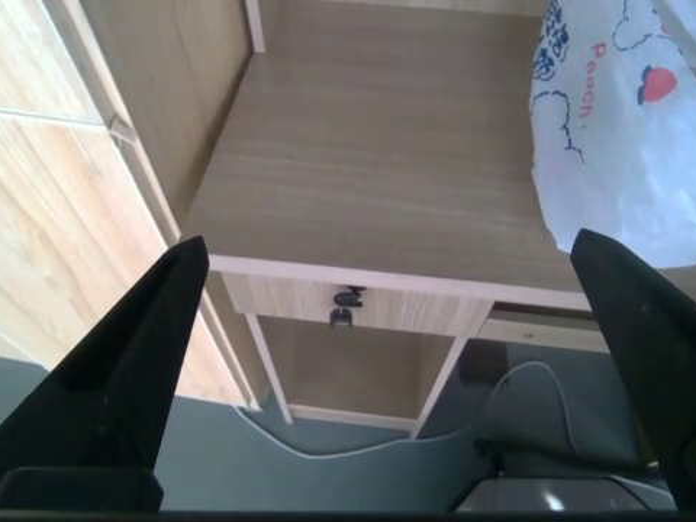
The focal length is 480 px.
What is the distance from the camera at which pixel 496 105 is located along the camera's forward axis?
580 mm

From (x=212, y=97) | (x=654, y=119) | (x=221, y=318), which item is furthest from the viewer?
(x=221, y=318)

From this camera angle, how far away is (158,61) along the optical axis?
0.42 m

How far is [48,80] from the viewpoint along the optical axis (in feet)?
1.15

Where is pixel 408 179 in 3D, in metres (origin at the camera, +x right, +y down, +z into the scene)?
(0.060, -0.084, 0.503)

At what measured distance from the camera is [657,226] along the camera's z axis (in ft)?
1.22

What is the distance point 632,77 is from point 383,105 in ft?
0.88

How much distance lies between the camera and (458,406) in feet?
3.47

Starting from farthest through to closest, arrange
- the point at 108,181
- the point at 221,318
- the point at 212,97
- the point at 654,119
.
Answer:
1. the point at 221,318
2. the point at 212,97
3. the point at 108,181
4. the point at 654,119

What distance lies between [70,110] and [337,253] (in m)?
0.24

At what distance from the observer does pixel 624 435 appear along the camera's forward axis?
1029 mm

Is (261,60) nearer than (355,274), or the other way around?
(355,274)

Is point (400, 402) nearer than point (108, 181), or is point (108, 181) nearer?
point (108, 181)

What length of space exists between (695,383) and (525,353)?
44.55 inches

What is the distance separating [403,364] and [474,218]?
58.2cm

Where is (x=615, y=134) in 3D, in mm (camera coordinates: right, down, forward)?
(210, -100, 385)

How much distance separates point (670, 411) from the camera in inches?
3.65

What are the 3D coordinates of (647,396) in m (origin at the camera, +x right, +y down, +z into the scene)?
(0.062, 0.028, 0.100)

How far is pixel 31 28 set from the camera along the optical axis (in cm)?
31.6

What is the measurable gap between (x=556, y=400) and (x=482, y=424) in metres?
0.18

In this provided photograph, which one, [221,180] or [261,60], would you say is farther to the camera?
[261,60]

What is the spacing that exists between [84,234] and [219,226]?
170 mm

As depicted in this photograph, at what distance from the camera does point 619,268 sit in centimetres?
11.1
